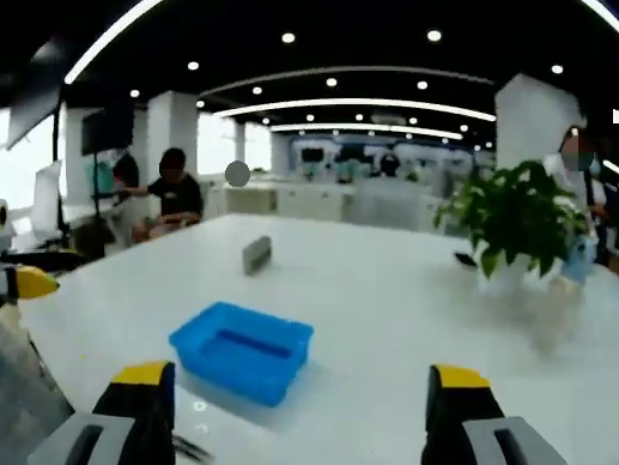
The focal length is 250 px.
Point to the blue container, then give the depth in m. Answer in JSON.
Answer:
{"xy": [242, 350], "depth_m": 0.342}

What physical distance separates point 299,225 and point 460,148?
4.586 metres

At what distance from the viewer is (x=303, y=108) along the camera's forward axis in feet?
13.855

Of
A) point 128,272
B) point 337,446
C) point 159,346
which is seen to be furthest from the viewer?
point 128,272

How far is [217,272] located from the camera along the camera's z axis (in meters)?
0.682

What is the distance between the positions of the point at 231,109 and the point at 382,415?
472.2 centimetres

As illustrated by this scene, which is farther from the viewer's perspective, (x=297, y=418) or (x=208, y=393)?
(x=208, y=393)

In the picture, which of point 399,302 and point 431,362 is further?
point 399,302

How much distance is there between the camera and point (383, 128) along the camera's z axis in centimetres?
437.0

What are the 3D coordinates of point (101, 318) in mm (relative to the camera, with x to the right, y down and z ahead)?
(-487, 197, 421)

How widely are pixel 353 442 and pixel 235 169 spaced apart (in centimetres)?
255.4

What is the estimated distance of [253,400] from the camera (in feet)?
0.826

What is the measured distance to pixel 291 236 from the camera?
0.997m

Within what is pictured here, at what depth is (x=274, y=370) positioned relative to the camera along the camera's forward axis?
29.9 centimetres

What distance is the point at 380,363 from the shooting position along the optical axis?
0.302 meters

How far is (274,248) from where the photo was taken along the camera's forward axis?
86.0cm

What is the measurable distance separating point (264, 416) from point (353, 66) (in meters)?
3.951

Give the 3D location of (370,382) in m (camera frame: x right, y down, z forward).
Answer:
(0.078, 0.186, 0.269)

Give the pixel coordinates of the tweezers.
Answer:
(194, 451)
